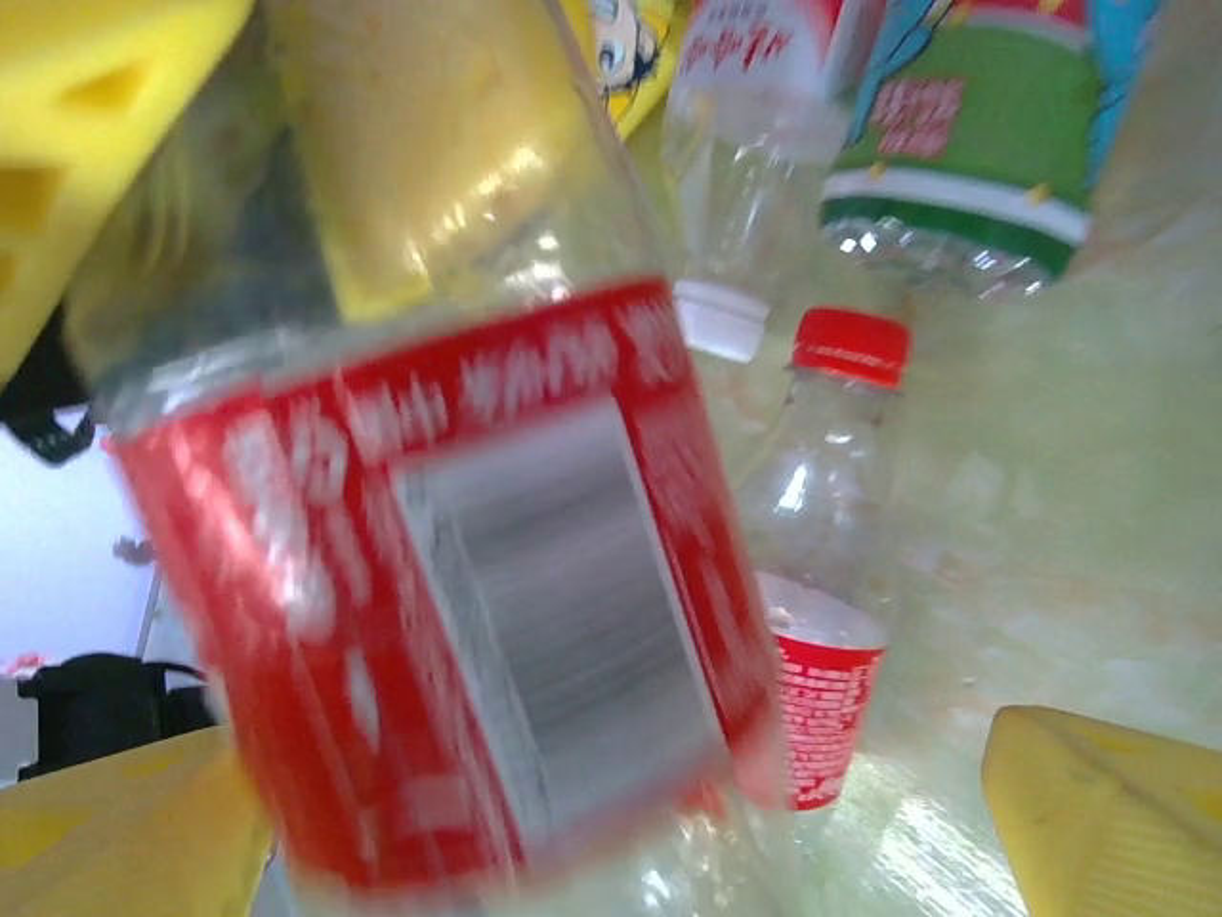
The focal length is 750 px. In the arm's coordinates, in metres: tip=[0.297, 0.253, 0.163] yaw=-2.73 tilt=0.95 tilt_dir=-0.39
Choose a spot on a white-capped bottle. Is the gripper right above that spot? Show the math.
White-capped bottle: at (736, 172)
Spot straight below the gripper: (1017, 664)
Error right in the picture ≈ -0.043 m
Error up in the picture ≈ 0.141 m
Picture right, in the arm's axes = (cos(yaw), sin(yaw)) = (cos(-2.73), sin(-2.73)) = (-0.916, -0.400)
Picture up, in the arm's axes = (-sin(yaw), cos(yaw)) = (0.400, -0.916)
Move = error right * picture right + error up * picture up = -0.043 * (-0.916, -0.400) + 0.141 * (0.400, -0.916) = (0.096, -0.112) m
Goal = tip + move = (0.297, 0.253) + (0.096, -0.112) = (0.393, 0.141) m
Distance to move = sqrt(0.096^2 + (-0.112)^2) = 0.148 m
Lined up (within 0.02 m)? 0.148 >= 0.02, so no
